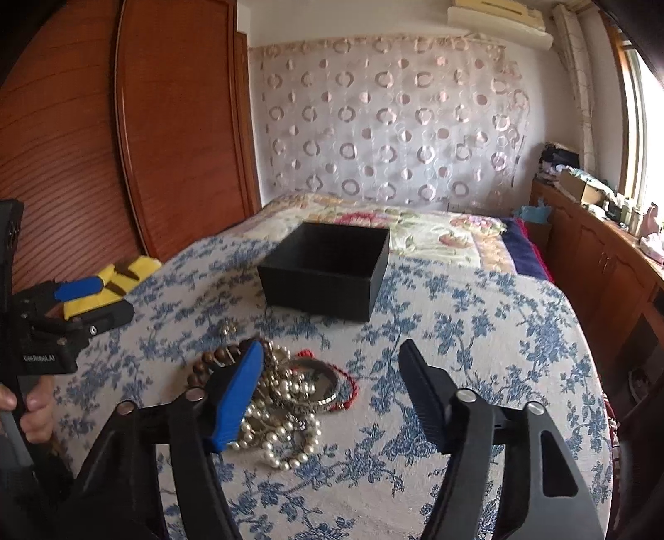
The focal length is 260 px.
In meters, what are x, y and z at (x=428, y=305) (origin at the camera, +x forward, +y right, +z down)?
(0.284, 0.115, 0.029)

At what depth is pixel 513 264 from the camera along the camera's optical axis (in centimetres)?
86.4

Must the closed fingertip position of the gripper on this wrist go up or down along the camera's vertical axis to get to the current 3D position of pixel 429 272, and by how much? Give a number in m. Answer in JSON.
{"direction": "up", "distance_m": 0.047}

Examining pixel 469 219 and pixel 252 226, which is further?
pixel 469 219

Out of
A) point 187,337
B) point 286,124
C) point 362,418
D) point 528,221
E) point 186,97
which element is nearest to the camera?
point 362,418

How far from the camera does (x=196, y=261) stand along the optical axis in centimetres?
41.8

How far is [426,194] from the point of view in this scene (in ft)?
6.387

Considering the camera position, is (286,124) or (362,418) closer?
(362,418)

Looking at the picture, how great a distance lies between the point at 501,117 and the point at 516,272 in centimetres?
145.7

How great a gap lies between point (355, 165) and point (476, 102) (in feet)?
3.879

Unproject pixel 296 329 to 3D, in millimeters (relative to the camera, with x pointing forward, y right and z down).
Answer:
(268, -37, 53)

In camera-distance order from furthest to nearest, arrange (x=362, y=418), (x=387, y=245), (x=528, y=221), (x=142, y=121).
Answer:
(x=528, y=221) → (x=142, y=121) → (x=387, y=245) → (x=362, y=418)

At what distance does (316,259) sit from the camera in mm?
374

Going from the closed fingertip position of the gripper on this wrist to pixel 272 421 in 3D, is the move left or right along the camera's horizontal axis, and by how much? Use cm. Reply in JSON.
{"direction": "left", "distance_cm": 4.5}

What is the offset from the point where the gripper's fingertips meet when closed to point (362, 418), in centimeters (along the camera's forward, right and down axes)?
(5.1, 2.4, 7.2)

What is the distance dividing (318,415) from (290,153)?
2309 millimetres

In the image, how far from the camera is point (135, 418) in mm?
55

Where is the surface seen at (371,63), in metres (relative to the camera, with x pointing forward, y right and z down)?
(1.456, 0.321, -1.709)

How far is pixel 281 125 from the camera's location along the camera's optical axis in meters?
1.953

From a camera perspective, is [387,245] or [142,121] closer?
[387,245]

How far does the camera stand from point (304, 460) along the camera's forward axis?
14.9 cm

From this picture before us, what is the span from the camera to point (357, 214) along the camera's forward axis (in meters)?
1.338

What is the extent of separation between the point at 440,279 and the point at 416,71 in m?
1.993

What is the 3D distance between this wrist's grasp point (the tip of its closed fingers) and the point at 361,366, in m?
0.106

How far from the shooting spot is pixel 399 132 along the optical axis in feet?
5.694

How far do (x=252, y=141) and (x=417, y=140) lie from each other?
4.815 feet

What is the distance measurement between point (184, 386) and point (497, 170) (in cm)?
225.3
